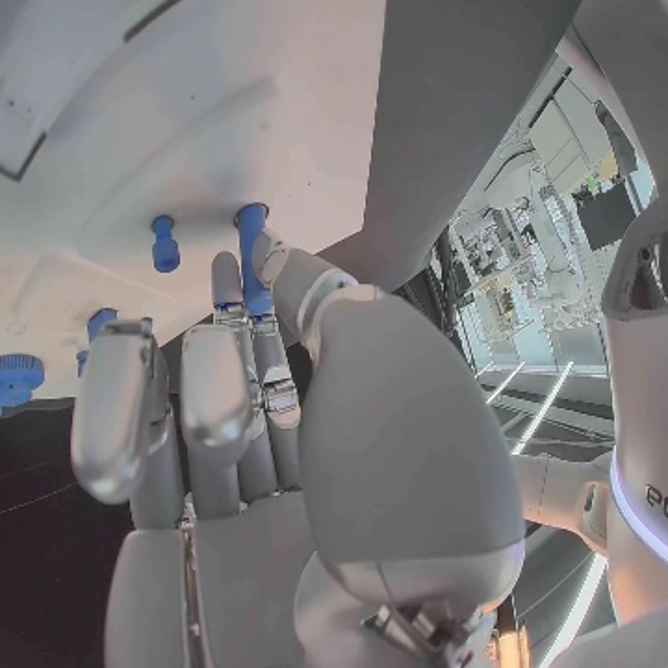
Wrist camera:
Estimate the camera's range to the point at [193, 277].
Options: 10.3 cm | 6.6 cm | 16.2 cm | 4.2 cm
16.2 cm
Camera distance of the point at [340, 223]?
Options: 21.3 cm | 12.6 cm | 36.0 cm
21.3 cm
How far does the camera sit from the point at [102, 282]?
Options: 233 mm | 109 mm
109 mm
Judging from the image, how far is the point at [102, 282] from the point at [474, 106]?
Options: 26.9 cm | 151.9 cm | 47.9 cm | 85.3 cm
26.9 cm
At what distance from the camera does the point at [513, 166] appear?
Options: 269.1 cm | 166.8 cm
166.8 cm
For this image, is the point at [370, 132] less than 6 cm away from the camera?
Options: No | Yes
No
